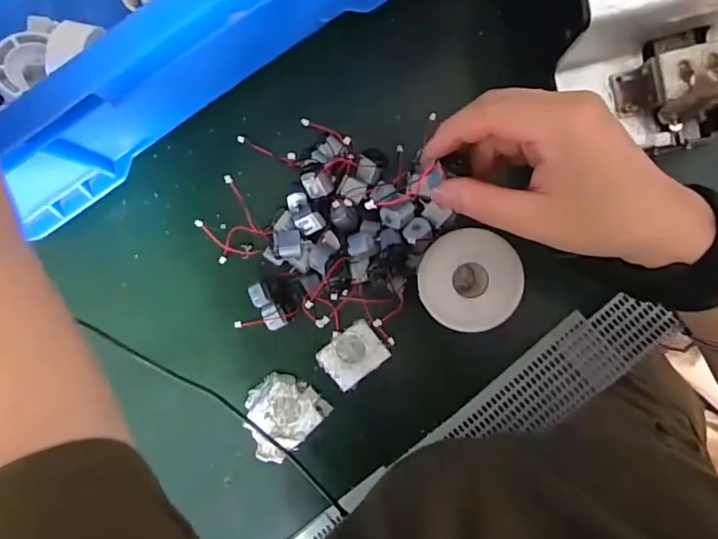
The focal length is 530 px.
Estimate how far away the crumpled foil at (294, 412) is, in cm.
40.4
